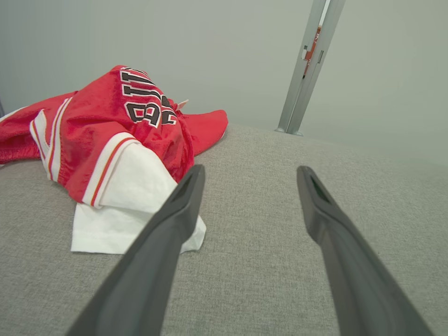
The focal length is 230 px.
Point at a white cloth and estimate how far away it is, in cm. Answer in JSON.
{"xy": [109, 225], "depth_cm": 20.5}
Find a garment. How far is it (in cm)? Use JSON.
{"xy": [74, 131], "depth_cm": 22.0}
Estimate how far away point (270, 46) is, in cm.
64.5
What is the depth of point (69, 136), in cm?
21.6
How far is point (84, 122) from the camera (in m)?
0.225
